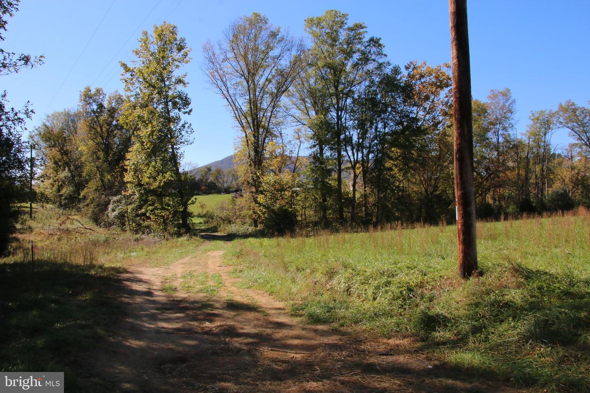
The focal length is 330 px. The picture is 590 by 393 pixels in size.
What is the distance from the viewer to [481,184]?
37875 millimetres

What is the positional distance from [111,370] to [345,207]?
2970 cm

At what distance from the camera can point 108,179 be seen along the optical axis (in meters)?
40.4

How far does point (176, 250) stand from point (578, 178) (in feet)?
194

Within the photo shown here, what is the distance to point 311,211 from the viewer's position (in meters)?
34.4

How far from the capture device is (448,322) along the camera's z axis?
544 cm

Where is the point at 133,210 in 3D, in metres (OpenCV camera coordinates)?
(-14.48, 1.23, 29.73)

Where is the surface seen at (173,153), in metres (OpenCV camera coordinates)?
(-10.44, -3.73, 28.53)

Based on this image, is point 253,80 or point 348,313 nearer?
point 348,313

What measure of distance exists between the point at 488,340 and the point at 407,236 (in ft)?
24.7

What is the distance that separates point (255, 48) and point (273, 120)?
770 centimetres

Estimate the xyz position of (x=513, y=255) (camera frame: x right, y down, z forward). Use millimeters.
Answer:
(4969, 1336, 7523)

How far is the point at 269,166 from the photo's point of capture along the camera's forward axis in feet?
120

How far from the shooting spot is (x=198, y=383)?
161 inches

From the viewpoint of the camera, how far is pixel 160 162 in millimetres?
27938

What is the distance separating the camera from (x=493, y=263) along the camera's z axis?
6.87 m

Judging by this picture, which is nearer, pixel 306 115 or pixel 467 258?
pixel 467 258

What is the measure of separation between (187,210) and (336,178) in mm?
14373

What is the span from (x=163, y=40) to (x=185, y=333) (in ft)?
93.9

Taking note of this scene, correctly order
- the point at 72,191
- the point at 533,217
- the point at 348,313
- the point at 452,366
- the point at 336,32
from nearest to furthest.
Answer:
the point at 452,366 → the point at 348,313 → the point at 533,217 → the point at 336,32 → the point at 72,191

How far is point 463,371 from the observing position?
4.14 metres

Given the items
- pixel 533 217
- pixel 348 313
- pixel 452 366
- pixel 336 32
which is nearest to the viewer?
pixel 452 366
